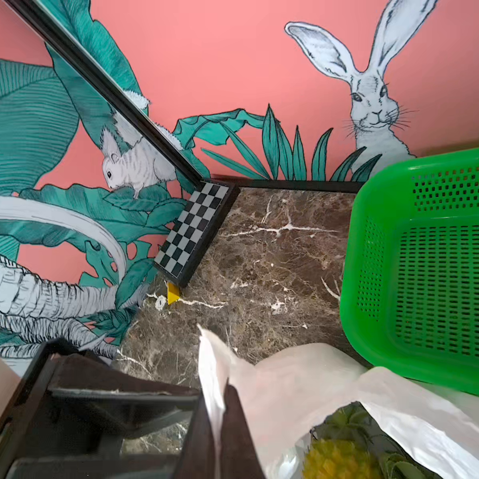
- which way to slide the pineapple located at 341,458 so it lines up with the gripper, left or right in the photo?
- Left
- For reaching the pineapple located at 341,458, does the handle located at 209,373 go up or down in the picture?
- Down
- The pineapple located at 341,458 doesn't move, so does the handle located at 209,373 have to travel farther from the camera or closer to the camera to get to it?
- Farther
- The pineapple located at 341,458 is fixed in place; which horizontal direction should the handle located at 209,373 be shifted to reach it?
- Right
